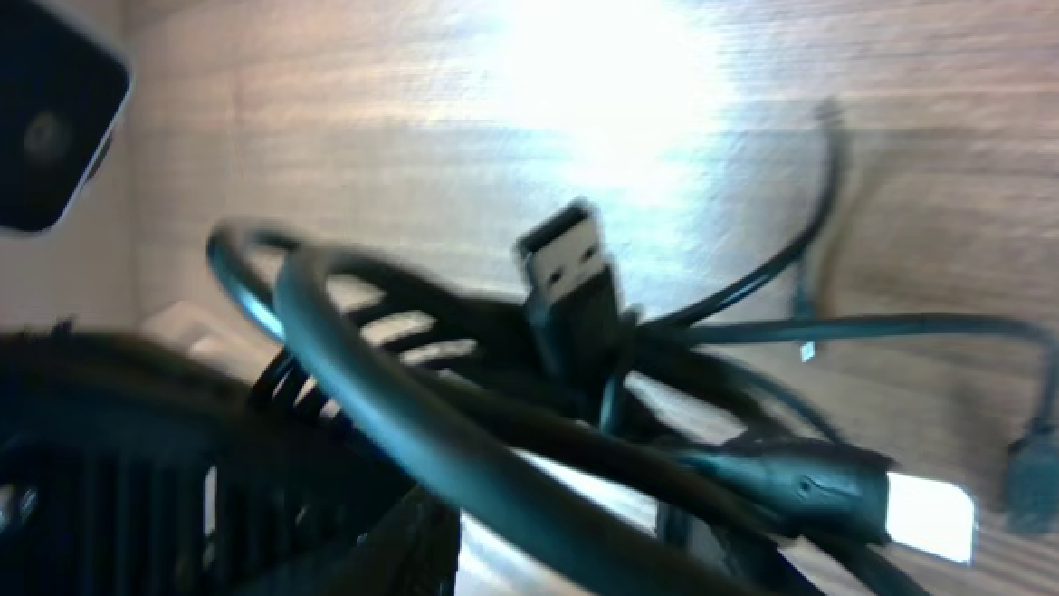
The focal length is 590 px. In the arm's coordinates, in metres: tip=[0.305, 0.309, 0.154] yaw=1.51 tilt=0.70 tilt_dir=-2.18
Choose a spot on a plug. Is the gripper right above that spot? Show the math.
Plug: at (1034, 477)
Where the gripper would land: (814, 339)
Error right in the image ≈ 0.069 m
Error up in the image ≈ -0.038 m
Image right, in the arm's axes = (cos(yaw), sin(yaw)) = (cos(1.51), sin(1.51)) = (0.061, 0.998)
Image up, in the arm's axes = (-sin(yaw), cos(yaw)) = (-0.998, 0.061)
Move = error right * image right + error up * image up = 0.069 * (0.061, 0.998) + (-0.038) * (-0.998, 0.061) = (0.042, 0.067) m
Goal = tip + move = (0.305, 0.309) + (0.042, 0.067) = (0.347, 0.376) m
Distance to move = sqrt(0.042^2 + 0.067^2) = 0.079 m
Lined up (within 0.02 m)? 0.079 >= 0.02, so no
